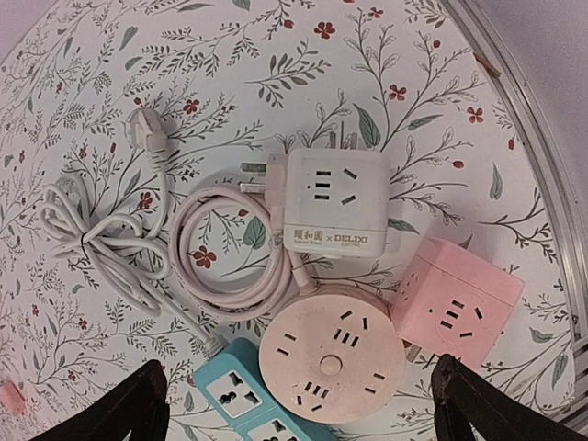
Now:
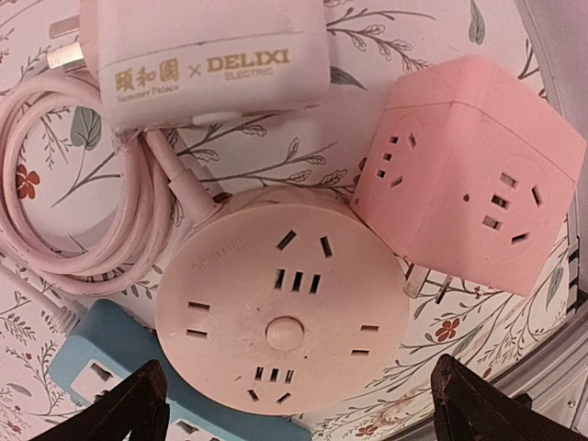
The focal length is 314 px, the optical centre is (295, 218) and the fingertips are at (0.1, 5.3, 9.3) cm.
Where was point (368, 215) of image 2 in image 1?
[393, 313]
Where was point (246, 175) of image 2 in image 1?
[348, 278]
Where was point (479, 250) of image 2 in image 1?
[438, 337]
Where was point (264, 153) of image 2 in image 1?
[358, 267]
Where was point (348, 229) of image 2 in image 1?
[378, 317]
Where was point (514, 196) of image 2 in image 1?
[460, 312]
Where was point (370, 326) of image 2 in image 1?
[379, 375]
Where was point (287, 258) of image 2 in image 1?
[344, 324]
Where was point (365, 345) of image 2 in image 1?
[373, 387]
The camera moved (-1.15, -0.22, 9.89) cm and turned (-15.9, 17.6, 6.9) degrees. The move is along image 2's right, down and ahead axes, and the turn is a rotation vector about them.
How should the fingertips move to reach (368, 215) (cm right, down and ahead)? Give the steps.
In image 1: (393, 313)
Lens distortion: too large to triangulate
Depth by eye: about 10.4 cm
Right of the camera = (x - centre x) * depth / focal length = (368 - 295) * 10.4 / 314 = 2.4 cm
Down from the camera = (y - centre y) * depth / focal length = (215 - 218) * 10.4 / 314 = -0.1 cm
From the fingertips = (right, down, depth) - fingertips = (2.4, -0.1, 10.4) - (0.1, 5.3, 9.3) = (2.3, -5.4, 1.1) cm
Between the fingers? no
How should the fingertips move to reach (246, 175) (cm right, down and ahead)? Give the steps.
In image 1: (348, 278)
Lens distortion: too large to triangulate
Depth by eye: about 12.4 cm
Right of the camera = (x - centre x) * depth / focal length = (246 - 295) * 12.4 / 314 = -1.9 cm
Down from the camera = (y - centre y) * depth / focal length = (175 - 218) * 12.4 / 314 = -1.7 cm
From the fingertips = (right, down, depth) - fingertips = (-1.9, -1.7, 12.4) - (0.1, 5.3, 9.3) = (-2.0, -7.0, 3.1) cm
Between the fingers? no
